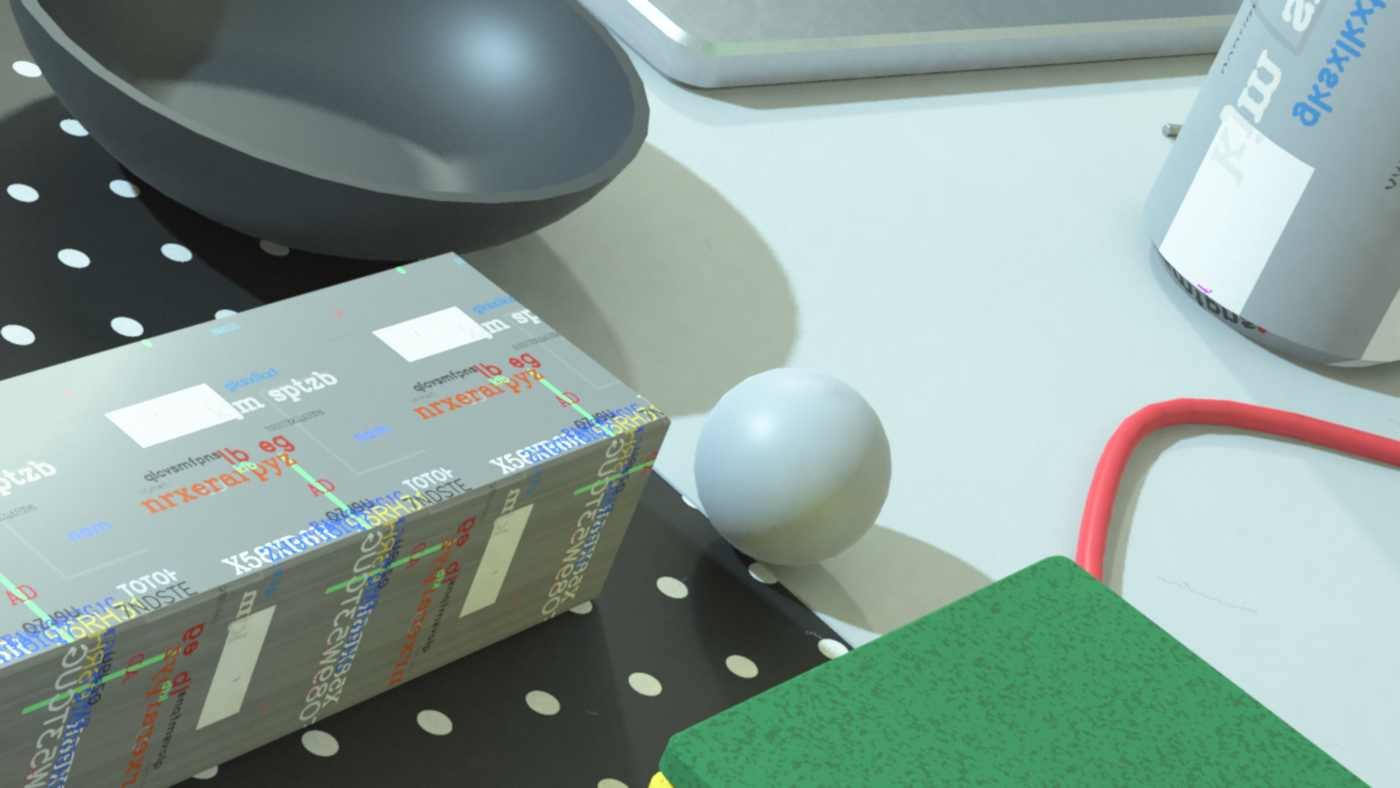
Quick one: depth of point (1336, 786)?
0.457 metres.
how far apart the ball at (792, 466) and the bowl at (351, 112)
0.142 metres.
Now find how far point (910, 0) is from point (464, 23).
0.149 metres.
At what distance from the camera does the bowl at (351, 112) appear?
0.597 metres.
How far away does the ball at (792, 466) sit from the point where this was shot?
0.502 metres.
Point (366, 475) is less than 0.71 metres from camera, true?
Yes.
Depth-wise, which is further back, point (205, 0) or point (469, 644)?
Point (205, 0).
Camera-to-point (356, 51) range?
0.609 metres.
